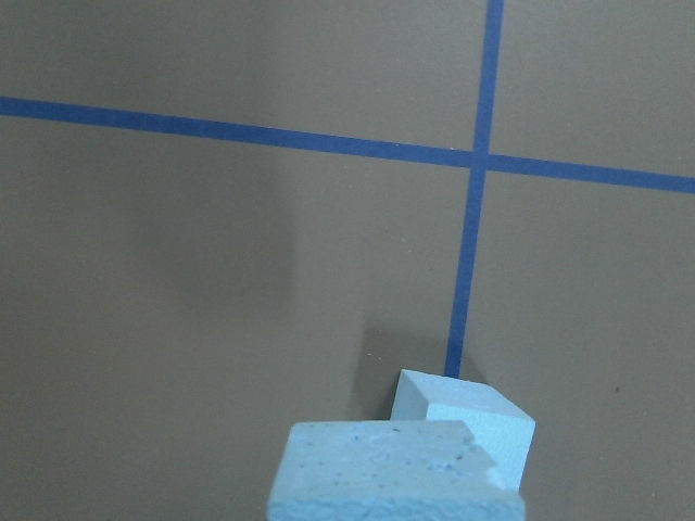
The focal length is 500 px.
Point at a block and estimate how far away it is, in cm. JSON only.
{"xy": [503, 429], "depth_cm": 24.8}
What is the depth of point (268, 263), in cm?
30.3
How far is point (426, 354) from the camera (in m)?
0.32
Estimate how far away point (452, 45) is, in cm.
30.2
